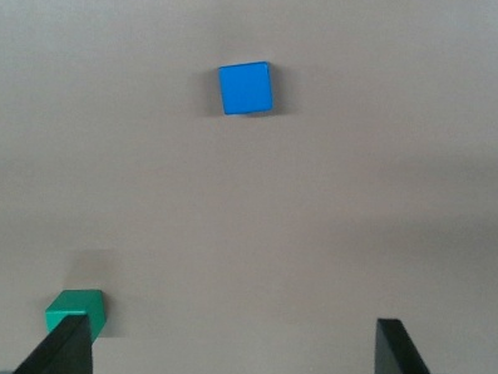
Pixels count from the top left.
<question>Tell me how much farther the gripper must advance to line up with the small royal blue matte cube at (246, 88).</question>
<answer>Approx. 0.342 metres.</answer>
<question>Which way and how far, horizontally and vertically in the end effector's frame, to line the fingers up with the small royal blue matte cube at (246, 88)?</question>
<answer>Left by 0.010 metres, then up by 0.087 metres.</answer>
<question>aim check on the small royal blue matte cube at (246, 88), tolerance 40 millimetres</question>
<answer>No.</answer>
